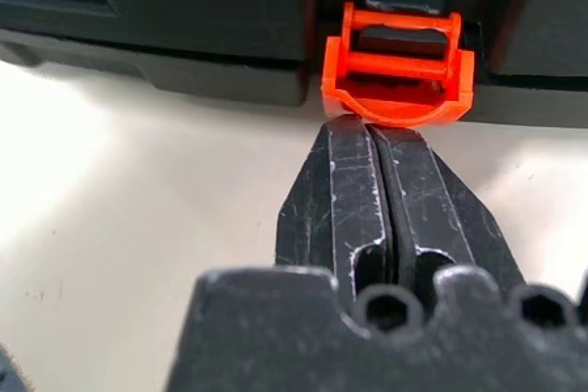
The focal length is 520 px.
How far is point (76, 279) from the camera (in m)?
0.118
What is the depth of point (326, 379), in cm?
4.2
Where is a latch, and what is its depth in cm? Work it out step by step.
Position in the image: (397, 66)
Endpoints: (324, 60), (474, 74)
Size in pixels = sqrt((474 - 324)^2 + (74 - 60)^2) = 151 px
Actual size: about 2.9 cm
Depth = focal length * actual size / size in pixels = 520 * 2.9 / 151 = 10.0 cm
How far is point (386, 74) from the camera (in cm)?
9.7
